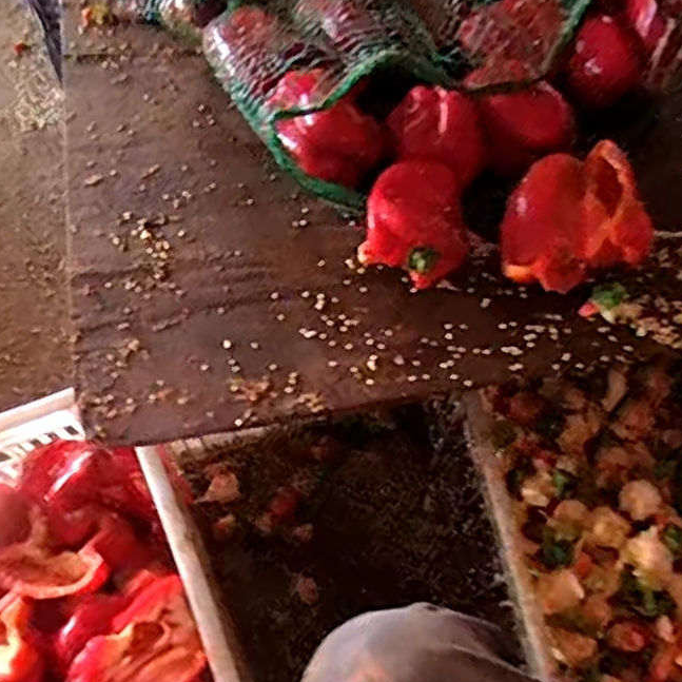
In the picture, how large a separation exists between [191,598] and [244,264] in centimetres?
28.3

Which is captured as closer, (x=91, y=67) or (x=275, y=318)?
(x=275, y=318)

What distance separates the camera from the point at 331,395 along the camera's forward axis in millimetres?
555

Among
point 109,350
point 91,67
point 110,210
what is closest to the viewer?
point 109,350

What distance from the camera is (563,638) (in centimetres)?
59.5

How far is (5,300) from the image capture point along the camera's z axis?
1.02 meters

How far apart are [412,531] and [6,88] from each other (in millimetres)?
1015

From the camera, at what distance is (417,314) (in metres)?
0.60

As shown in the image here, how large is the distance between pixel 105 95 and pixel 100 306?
0.25 meters

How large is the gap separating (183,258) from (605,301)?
0.37 meters

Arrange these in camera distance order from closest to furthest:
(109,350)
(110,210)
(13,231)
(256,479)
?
(109,350), (110,210), (256,479), (13,231)

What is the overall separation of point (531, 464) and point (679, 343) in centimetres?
18.4

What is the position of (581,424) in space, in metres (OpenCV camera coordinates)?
(0.242, 0.084, 0.694)

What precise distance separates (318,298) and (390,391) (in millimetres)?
106

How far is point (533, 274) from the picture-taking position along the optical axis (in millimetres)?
582

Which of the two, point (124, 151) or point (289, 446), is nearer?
point (124, 151)

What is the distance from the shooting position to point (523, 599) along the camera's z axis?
1.874 ft

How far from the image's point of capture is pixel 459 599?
84.2 cm

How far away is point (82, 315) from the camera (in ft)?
1.91

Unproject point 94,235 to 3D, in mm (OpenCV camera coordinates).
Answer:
(-219, -93, 618)

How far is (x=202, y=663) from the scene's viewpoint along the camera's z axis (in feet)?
1.74

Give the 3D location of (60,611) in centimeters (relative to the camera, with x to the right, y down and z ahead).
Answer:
(-22.6, 21.8, 55.6)
